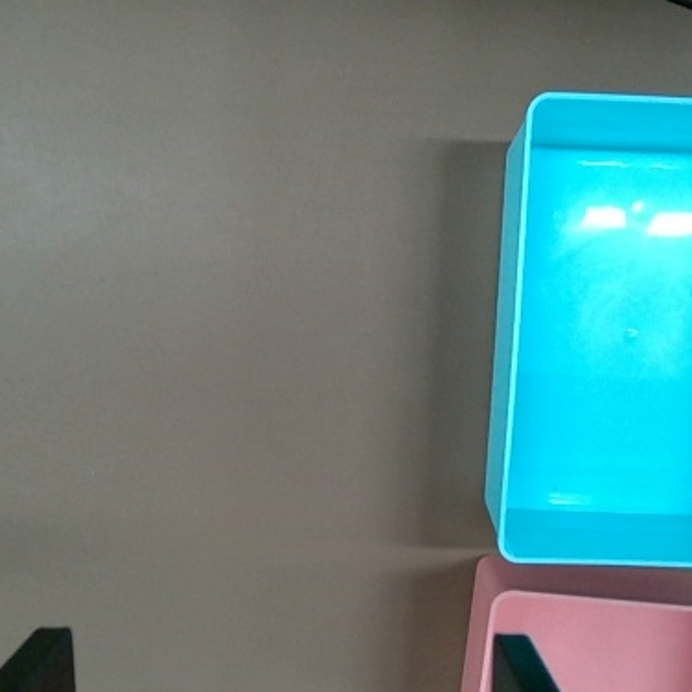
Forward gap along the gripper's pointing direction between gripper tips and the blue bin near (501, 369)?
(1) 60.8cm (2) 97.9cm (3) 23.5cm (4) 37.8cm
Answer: 4
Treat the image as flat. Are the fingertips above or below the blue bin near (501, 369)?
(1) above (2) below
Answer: 2
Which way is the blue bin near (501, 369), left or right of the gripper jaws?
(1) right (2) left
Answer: 1
